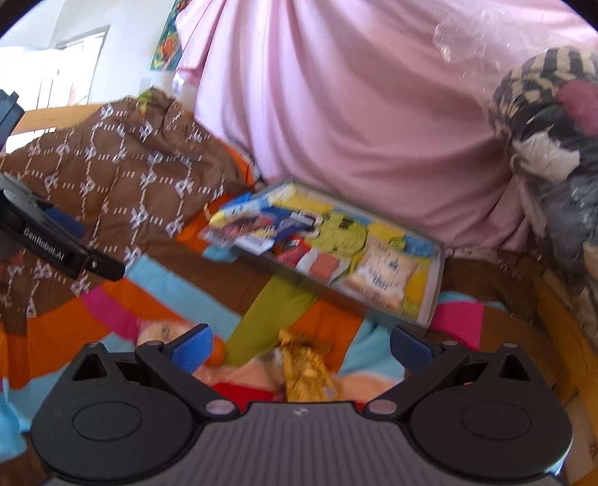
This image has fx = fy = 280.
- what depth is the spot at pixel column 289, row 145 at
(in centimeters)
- Close to 58.8 centimeters.
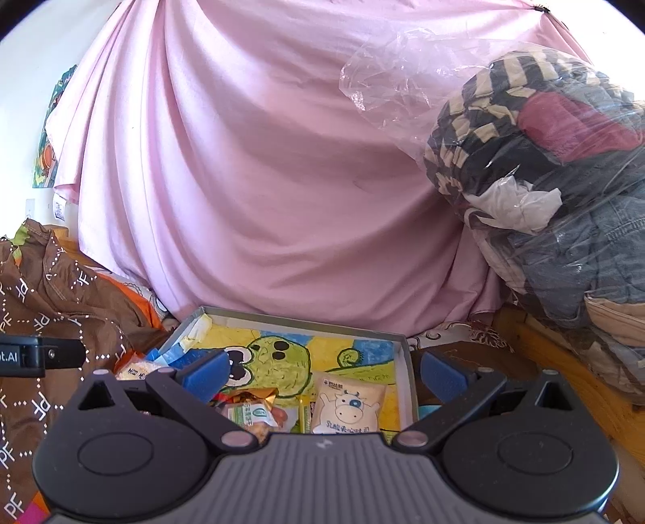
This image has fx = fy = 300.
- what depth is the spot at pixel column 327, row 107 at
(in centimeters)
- Close to 49.1 centimeters.
